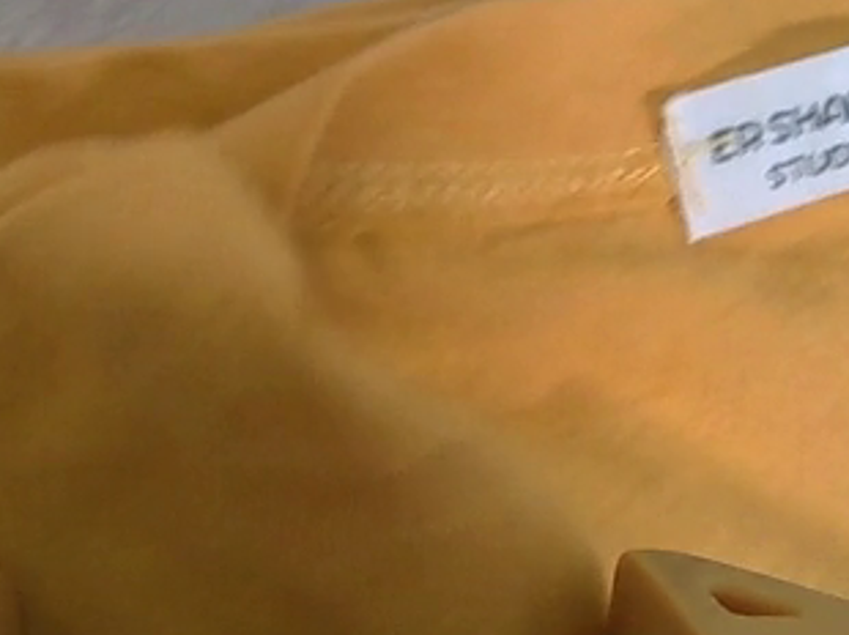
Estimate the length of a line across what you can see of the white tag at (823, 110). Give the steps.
True span ≈ 1.7 cm
Opposite edges: (808, 58), (846, 189)
Apparent span = √((846 − 808)² + (189 − 58)²) = 136 px
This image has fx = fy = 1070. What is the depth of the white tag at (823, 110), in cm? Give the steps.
Depth = focal length × true span / apparent span = 1070 × 1.7 / 136 = 13.4 cm
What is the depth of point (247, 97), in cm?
11.0
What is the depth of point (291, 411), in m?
0.09
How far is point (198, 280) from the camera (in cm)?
8.7
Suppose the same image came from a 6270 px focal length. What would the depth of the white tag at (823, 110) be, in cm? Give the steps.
Depth = focal length × true span / apparent span = 6270 × 1.7 / 136 = 78.4 cm
